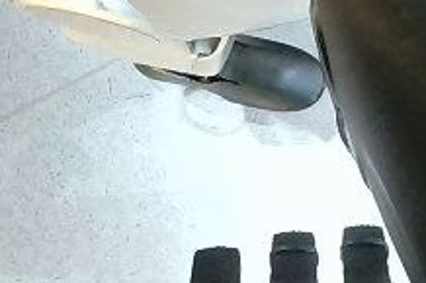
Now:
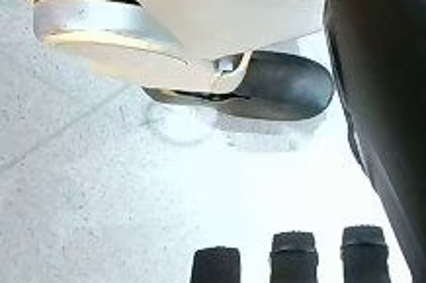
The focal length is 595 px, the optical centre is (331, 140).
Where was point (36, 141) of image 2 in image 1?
[21, 103]
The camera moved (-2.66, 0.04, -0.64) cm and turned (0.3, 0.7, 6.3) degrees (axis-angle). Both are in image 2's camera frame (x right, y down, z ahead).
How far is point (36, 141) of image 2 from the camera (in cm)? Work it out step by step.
In image 1: (21, 103)
Lens distortion: small
Without the rotation = (21, 103) rotated by (-0.3, -0.7, -6.3) degrees = (10, 141)
Shift in x = 10 - 36 = -26 px
Pixels from centre = 10 - 331 = -321 px
Depth = (focal length * move right - pixels from centre * move ahead) / shift = (595 * (-2.66) - (-321) * (-0.64)) / (-26) = (-1582.7 - 205.44) / (-26) = -1788.14 / (-26) = 68.8 cm
